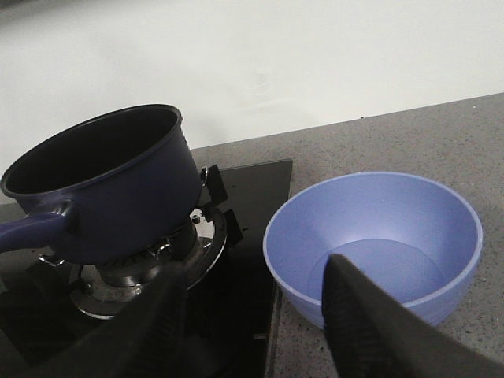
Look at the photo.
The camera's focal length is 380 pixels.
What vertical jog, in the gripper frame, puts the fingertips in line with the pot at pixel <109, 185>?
39 mm down
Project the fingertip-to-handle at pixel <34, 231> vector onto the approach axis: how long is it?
141 mm
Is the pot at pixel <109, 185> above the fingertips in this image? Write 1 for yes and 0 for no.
1
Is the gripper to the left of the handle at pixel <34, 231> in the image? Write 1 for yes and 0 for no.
0
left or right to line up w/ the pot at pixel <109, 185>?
Left
